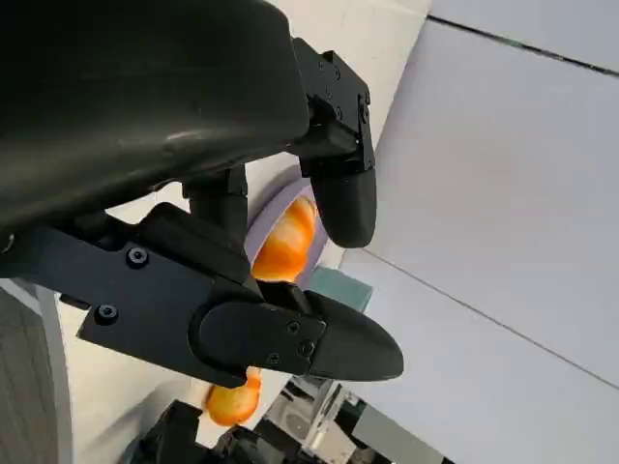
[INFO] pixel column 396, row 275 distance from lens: 73.0 centimetres
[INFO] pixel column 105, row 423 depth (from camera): 27.3 centimetres
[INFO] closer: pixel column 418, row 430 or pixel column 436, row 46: pixel column 436, row 46
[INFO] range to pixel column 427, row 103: 58.8 centimetres
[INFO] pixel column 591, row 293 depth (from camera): 55.5 centimetres
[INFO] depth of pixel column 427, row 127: 60.2 centimetres
